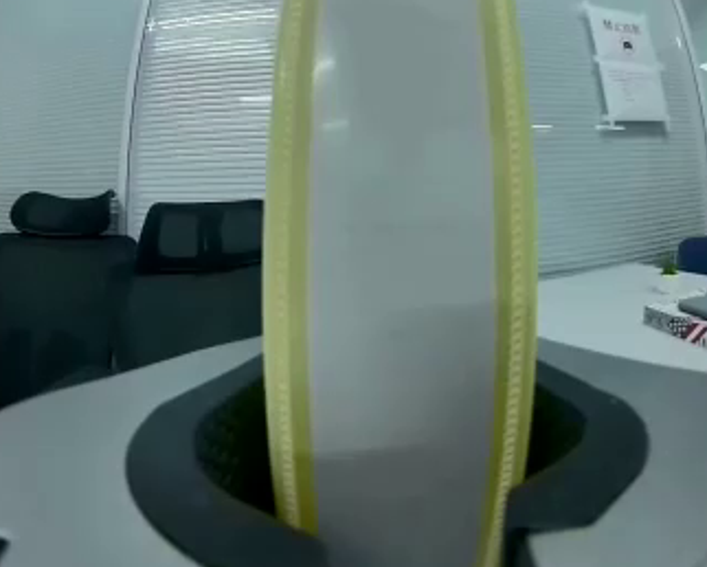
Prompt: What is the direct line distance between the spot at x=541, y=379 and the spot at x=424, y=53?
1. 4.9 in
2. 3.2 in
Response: 2

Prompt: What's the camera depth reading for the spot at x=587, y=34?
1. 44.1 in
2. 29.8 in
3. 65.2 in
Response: 2

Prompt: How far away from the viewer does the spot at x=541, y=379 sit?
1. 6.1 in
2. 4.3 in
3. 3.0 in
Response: 3

